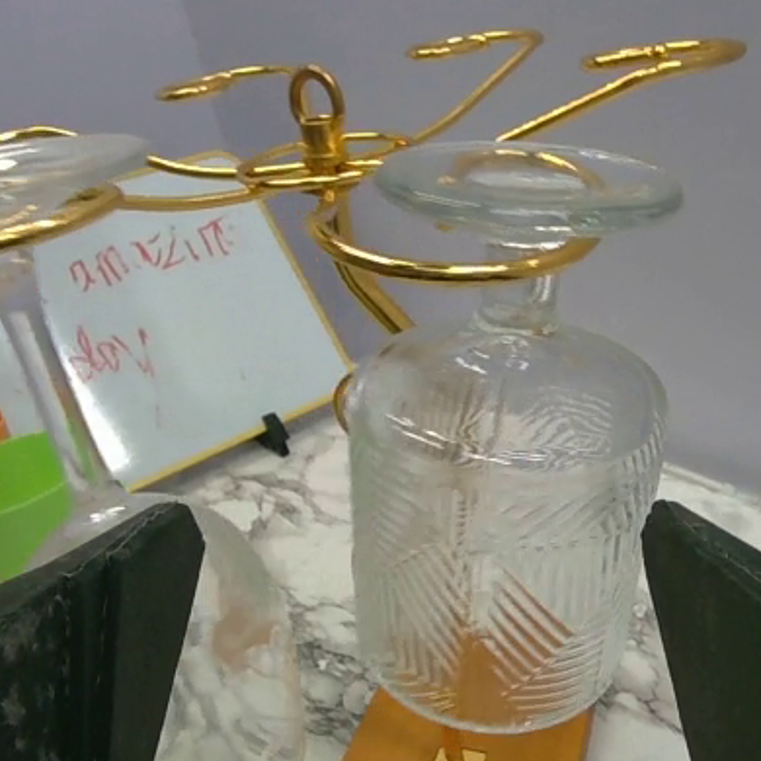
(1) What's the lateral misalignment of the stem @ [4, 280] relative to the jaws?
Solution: 8.1 cm left.
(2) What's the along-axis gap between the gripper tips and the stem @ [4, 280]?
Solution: 3.7 cm.
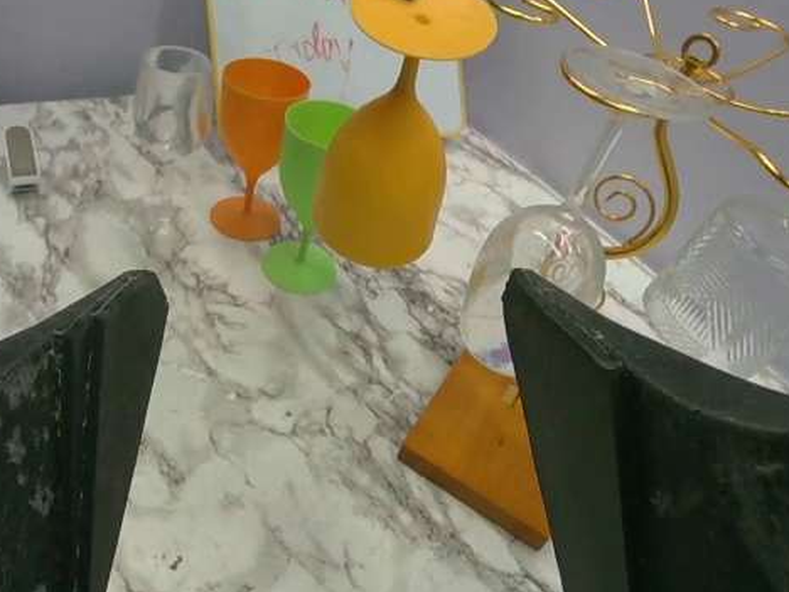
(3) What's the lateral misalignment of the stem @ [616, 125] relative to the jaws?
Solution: 12.8 cm right.
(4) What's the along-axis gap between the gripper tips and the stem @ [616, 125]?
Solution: 14.4 cm.
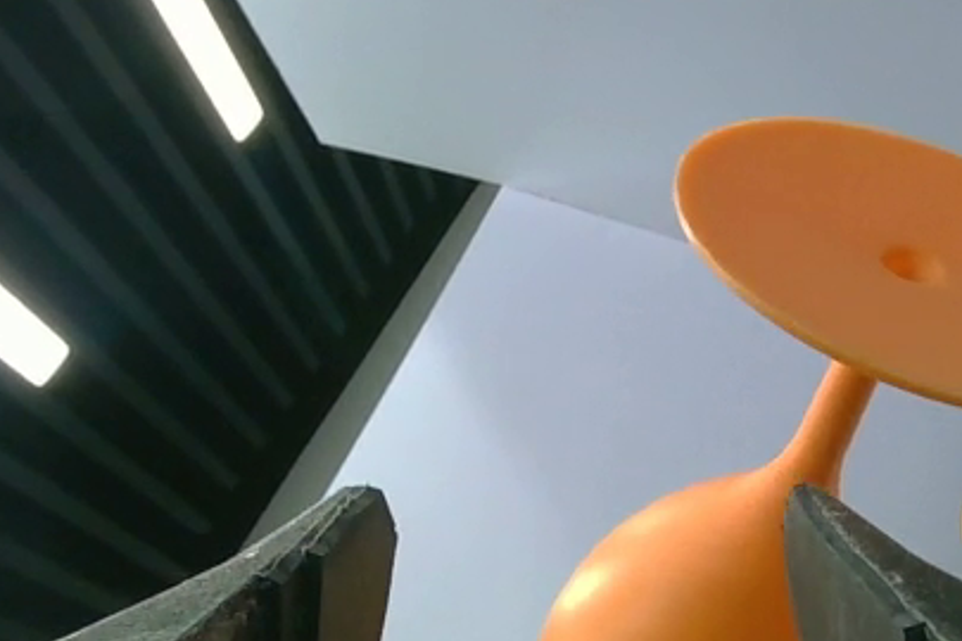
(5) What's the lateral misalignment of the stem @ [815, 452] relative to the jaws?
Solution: 4.0 cm right.
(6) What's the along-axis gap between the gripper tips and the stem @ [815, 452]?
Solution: 1.4 cm.
